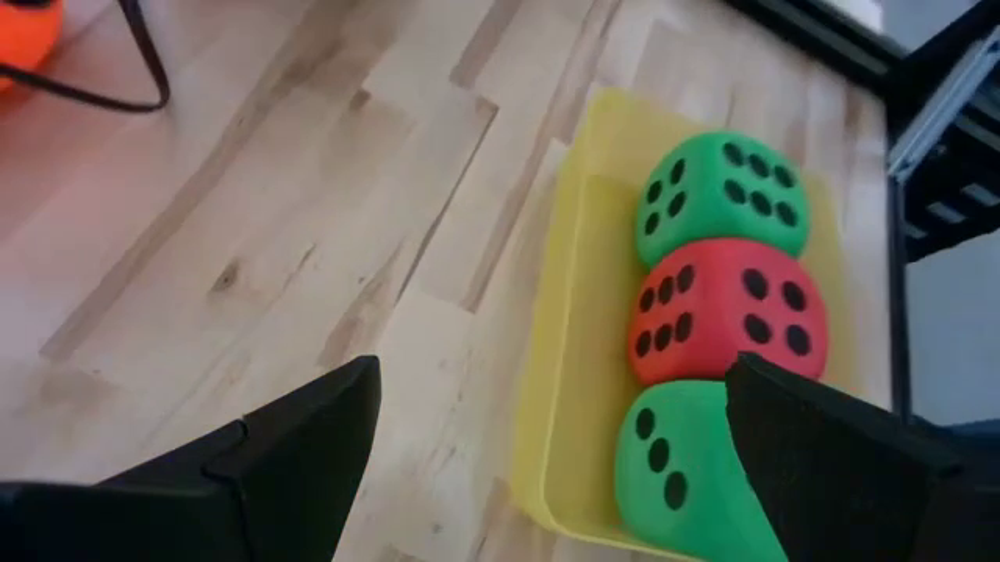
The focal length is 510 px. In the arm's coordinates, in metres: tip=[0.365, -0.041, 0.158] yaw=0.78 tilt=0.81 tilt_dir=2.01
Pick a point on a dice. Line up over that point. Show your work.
Dice: at (724, 192)
Going straight down, the gripper lands at: (416, 448)
Gap right in the image ≈ 0.153 m
Gap up in the image ≈ 0.136 m
Image right, in the arm's axes = (cos(yaw), sin(yaw)) = (cos(0.78), sin(0.78)) = (0.711, 0.703)
Image up, in the arm's axes = (-sin(yaw), cos(yaw)) = (-0.703, 0.711)
Move = gap right × image right + gap up × image up = 0.153 × (0.711, 0.703) + 0.136 × (-0.703, 0.711) = (0.013, 0.204) m
Target = tip + move = (0.365, -0.041) + (0.013, 0.204) = (0.378, 0.163) m
Distance to move = √(0.013² + 0.204²) = 0.204 m
Already lined up (within 0.02 m)? 0.204 ≥ 0.02, so no
